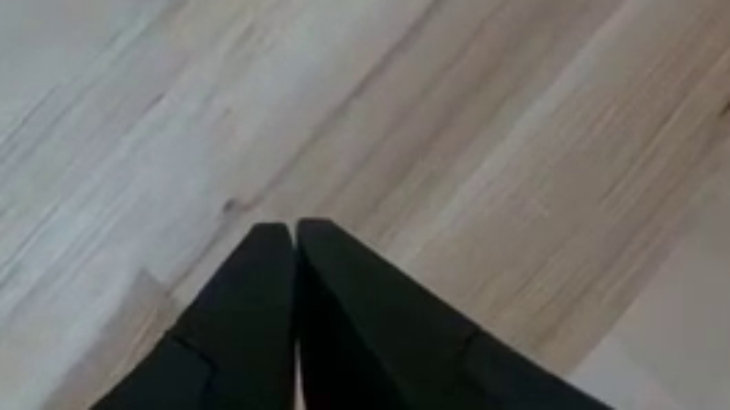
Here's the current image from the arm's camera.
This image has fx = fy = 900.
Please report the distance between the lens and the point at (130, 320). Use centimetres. 19.9cm.
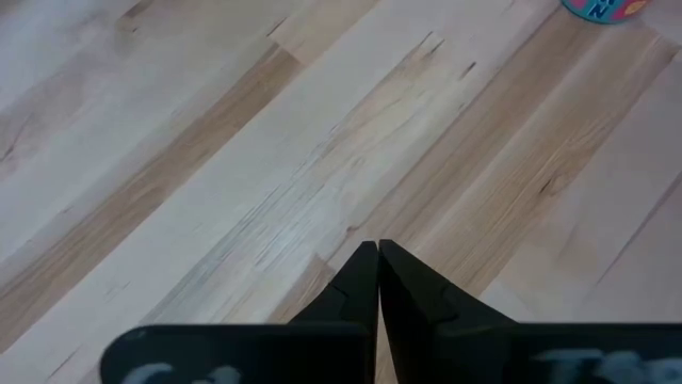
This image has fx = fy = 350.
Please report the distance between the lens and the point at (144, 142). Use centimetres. 22.5cm.
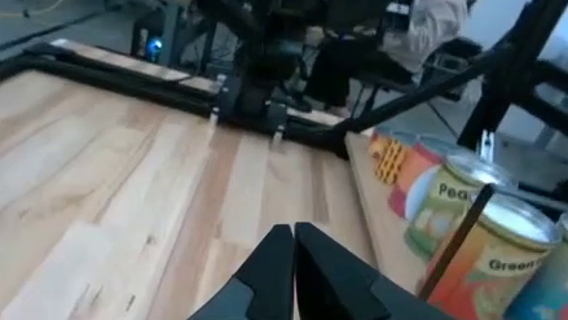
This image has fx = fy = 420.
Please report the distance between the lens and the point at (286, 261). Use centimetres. 8.1cm.
